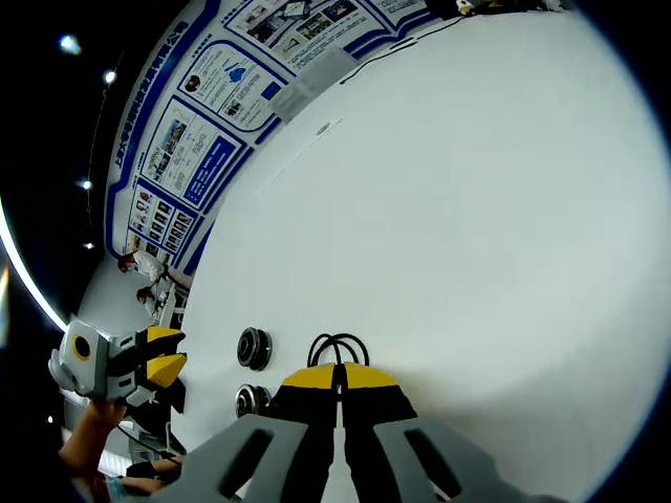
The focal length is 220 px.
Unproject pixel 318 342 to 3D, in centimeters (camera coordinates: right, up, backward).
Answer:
(-1.7, -6.2, -15.9)

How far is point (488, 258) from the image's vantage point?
101 millimetres

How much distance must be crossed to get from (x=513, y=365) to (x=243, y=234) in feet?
1.561

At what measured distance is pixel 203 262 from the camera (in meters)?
0.672

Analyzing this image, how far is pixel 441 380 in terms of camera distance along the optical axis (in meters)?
0.090

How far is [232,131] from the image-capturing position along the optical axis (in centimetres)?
174.8

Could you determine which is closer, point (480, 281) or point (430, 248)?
point (480, 281)

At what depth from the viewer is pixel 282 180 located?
16.67 inches

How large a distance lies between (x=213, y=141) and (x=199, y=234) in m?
1.421

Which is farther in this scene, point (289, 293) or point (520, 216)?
point (289, 293)

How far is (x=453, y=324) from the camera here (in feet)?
0.328

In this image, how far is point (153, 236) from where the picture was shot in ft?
8.230

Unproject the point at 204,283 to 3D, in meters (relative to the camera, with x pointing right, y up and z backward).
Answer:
(-0.368, -0.063, -0.525)

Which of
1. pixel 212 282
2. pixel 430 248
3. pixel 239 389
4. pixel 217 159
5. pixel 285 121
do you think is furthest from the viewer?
pixel 217 159

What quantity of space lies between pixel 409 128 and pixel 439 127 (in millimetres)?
42

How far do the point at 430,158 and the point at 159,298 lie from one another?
236.2 cm

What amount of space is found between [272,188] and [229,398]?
0.406m

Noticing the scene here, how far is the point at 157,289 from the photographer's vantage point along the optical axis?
165.4 centimetres

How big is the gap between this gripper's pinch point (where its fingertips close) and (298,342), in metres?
0.062

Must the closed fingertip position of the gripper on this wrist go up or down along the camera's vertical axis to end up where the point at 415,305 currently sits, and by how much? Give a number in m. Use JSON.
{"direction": "up", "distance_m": 0.036}

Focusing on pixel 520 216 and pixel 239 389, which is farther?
pixel 239 389

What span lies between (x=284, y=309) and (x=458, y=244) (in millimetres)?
163

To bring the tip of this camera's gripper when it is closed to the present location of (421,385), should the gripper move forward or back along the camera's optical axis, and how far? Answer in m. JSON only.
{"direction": "back", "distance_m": 0.030}

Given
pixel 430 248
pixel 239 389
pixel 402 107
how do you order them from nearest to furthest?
1. pixel 430 248
2. pixel 239 389
3. pixel 402 107

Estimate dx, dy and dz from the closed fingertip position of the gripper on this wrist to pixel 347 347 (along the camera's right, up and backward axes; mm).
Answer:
(1, 6, -10)

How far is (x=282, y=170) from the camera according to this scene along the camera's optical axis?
1.516ft

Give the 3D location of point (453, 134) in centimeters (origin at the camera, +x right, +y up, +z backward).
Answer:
(10.0, 11.1, -15.5)
